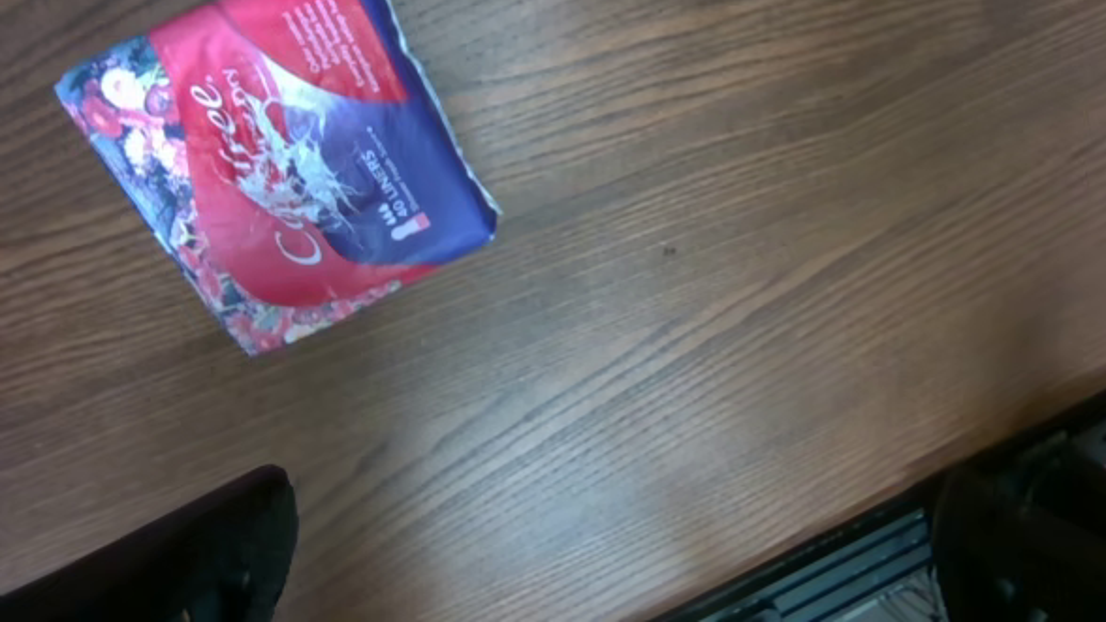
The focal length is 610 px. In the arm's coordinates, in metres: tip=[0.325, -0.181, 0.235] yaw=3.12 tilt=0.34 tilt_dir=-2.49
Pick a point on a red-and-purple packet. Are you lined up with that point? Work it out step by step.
Red-and-purple packet: pixel (260, 121)
Going straight down, the gripper lands at: (480, 240)
Offset right in the image ≈ -0.084 m
Offset up in the image ≈ 0.059 m
Image right, in the arm's axes = (cos(yaw), sin(yaw)) = (cos(3.12), sin(3.12)) = (-1.000, 0.022)
Image up, in the arm's axes = (-sin(yaw), cos(yaw)) = (-0.022, -1.000)
Move = offset right * image right + offset up * image up = -0.084 * (-1.000, 0.022) + 0.059 * (-0.022, -1.000) = (0.083, -0.061) m
New position = tip + move = (0.325, -0.181) + (0.083, -0.061) = (0.408, -0.242) m
Length of the move = sqrt(0.083^2 + (-0.061)^2) = 0.103 m
Lined up (within 0.02 m)? 0.103 >= 0.02, so no
